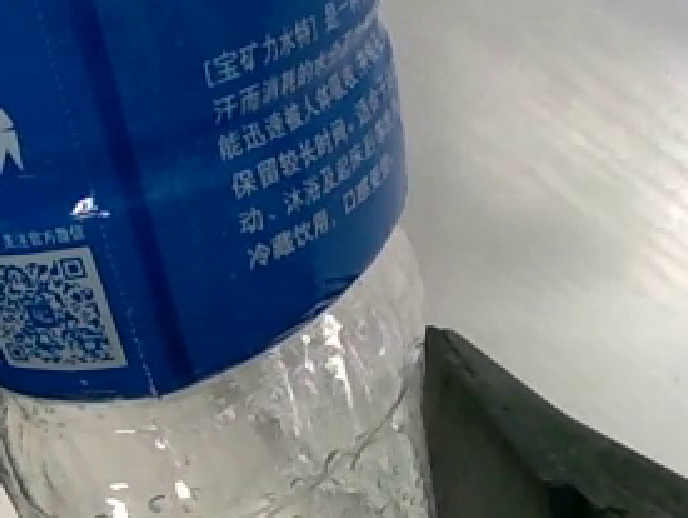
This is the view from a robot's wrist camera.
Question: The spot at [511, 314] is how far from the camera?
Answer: 241 millimetres.

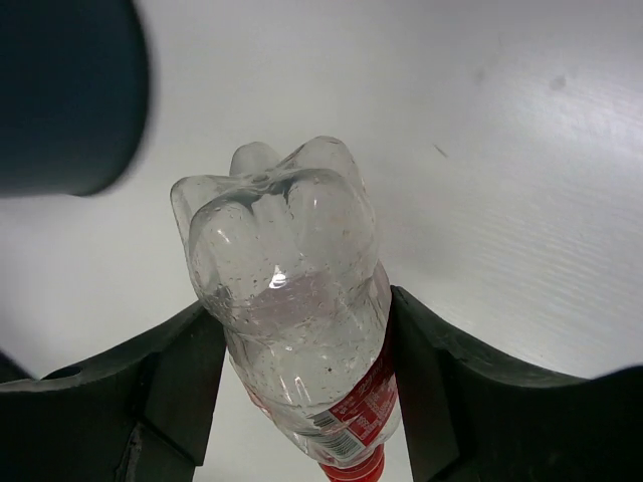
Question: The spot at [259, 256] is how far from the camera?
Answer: 95 millimetres.

